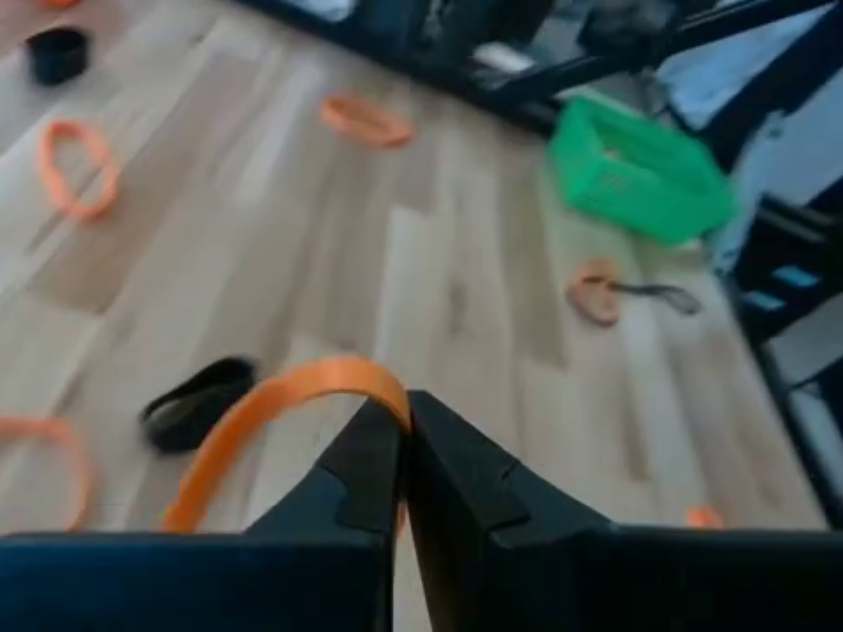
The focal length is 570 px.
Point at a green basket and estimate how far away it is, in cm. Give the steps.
Pixel: (638, 176)
Edge pixels: (551, 140), (732, 211)
Apparent size = √((732 − 551)² + (211 − 140)²) = 194 px
True size ≈ 16.6 cm
Distance from the camera = focal length × true size ÷ apparent size = 570 × 16.6 ÷ 194 = 48.8 cm
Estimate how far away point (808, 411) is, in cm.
197.2
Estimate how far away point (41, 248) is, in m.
0.277
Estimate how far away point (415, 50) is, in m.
0.529
